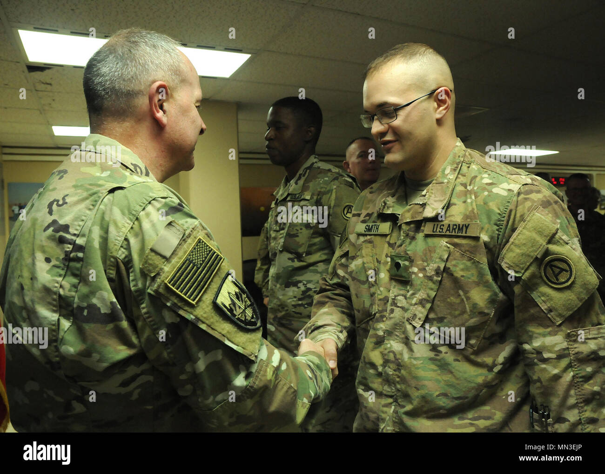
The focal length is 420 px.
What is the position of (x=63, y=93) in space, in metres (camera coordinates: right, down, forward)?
(-2.07, -1.24, 3.67)

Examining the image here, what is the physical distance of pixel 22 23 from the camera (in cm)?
242

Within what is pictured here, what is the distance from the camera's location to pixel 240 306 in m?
0.85

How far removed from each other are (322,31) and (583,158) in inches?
332

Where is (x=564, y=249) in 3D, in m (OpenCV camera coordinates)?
(0.63, 0.03, 1.02)

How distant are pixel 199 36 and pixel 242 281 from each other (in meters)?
2.58

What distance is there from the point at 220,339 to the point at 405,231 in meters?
0.68

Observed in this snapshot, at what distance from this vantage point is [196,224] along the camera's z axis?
0.82 m

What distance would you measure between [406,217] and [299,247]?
44.2 inches

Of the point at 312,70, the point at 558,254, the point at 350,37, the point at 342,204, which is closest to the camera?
the point at 558,254

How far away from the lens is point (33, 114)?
4.29 m

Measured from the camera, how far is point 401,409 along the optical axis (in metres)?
1.17

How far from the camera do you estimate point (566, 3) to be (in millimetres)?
2477

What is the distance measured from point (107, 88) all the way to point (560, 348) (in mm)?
1216

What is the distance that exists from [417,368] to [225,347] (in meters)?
0.59

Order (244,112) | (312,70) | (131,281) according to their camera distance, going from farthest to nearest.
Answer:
(244,112) → (312,70) → (131,281)

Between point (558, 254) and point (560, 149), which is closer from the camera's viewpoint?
point (558, 254)

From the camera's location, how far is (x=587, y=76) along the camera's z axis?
3.70 meters

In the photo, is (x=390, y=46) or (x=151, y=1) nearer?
(x=151, y=1)

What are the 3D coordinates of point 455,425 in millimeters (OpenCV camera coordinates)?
(399, 490, 1103)

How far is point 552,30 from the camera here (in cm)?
282

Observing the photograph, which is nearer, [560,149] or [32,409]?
[32,409]

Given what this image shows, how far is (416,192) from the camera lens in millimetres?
1341
